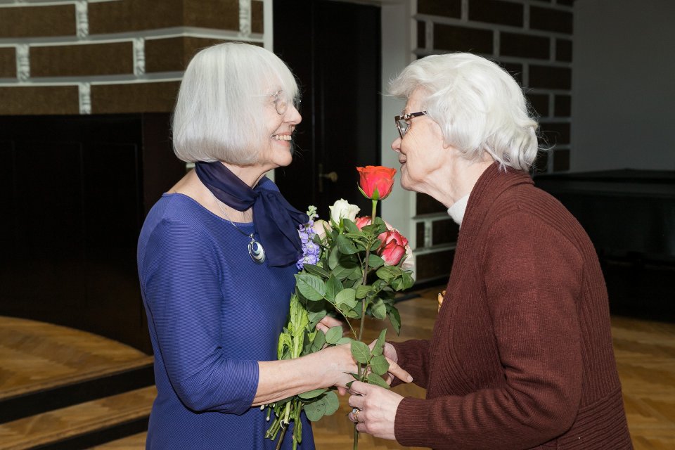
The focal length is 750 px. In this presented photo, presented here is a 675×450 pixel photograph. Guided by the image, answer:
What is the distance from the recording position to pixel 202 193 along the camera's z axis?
1.75 meters

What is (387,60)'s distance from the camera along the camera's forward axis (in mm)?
7020

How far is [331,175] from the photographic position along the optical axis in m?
6.59

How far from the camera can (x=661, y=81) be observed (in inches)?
349

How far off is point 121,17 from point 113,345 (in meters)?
2.31

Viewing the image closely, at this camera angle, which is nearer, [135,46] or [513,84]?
[513,84]

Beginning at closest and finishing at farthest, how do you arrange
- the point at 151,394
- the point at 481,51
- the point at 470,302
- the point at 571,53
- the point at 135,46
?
the point at 470,302 → the point at 151,394 → the point at 135,46 → the point at 481,51 → the point at 571,53

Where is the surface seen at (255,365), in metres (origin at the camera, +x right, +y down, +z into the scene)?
(-0.18, 0.30, 1.62)

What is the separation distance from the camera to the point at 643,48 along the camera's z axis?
895 centimetres

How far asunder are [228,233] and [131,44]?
398 centimetres

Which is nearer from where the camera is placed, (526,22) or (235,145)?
(235,145)

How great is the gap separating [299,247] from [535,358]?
672 mm

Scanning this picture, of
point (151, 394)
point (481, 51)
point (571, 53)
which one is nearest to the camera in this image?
point (151, 394)

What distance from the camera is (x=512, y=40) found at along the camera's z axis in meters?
8.17

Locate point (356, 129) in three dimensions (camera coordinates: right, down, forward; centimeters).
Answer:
(18, -88, 689)

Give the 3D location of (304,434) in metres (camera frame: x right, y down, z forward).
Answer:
(-0.08, 0.53, 1.89)

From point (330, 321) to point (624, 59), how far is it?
27.6ft

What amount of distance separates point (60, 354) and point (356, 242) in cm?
405

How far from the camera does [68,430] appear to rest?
3.86 metres

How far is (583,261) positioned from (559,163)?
8257mm

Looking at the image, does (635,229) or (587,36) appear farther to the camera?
(587,36)

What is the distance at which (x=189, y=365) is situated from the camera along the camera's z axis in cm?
156

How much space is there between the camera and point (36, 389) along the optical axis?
4.27m
